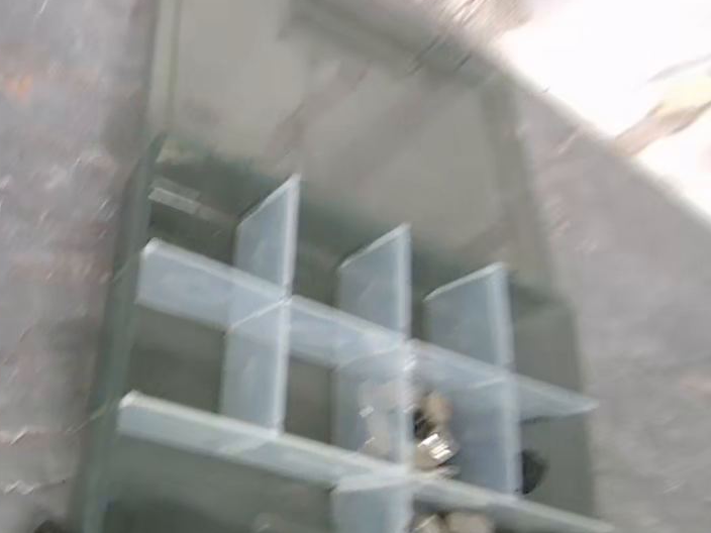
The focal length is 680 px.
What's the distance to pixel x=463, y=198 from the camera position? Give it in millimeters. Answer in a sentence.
Looking through the camera, pixel x=463, y=198 is about 532 millimeters away.
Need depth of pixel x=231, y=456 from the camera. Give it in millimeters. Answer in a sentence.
In camera coordinates, pixel x=231, y=456 has a depth of 337 millimeters.
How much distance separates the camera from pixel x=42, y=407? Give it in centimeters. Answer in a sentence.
In this image, the depth of pixel x=42, y=407 is roughly 28.4 centimeters.
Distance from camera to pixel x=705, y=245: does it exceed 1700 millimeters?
No
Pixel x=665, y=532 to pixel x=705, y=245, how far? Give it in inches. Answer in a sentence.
Taking depth into account, pixel x=665, y=532 and pixel x=705, y=245 are 11.1 inches apart.
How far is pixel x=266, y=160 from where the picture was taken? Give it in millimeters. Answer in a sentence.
The camera is separated from pixel x=266, y=160 by 422 millimeters.
